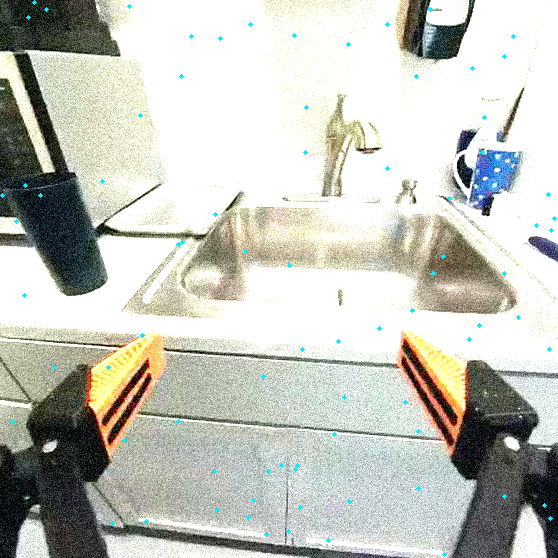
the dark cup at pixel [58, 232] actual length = 7 in
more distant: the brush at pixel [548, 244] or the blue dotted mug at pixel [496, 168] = the blue dotted mug
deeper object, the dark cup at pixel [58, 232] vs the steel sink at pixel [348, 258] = the steel sink
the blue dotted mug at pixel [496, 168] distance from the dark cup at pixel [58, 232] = 34 in
